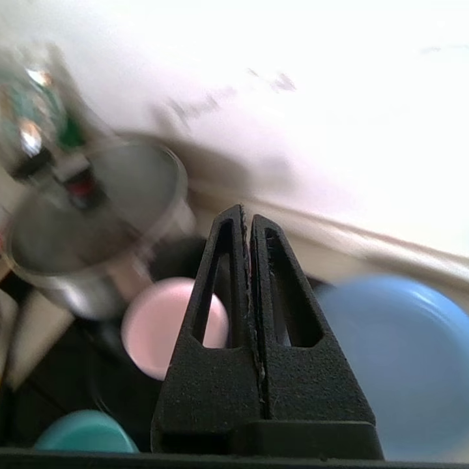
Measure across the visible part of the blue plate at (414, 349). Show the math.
Physical size ~ 18.9 cm
Opposite edges: (383, 275), (456, 446)
Apparent size = sqrt((456 - 383)**2 + (446 - 275)**2) = 186 px
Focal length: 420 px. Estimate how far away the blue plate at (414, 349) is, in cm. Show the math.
Depth = focal length * physical size / apparent size = 420 * 18.9 / 186 = 42.7 cm
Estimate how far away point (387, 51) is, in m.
0.36
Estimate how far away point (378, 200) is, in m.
0.49
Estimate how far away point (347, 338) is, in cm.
47.3
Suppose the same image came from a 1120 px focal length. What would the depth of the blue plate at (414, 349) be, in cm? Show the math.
Depth = focal length * physical size / apparent size = 1120 * 18.9 / 186 = 113.8 cm
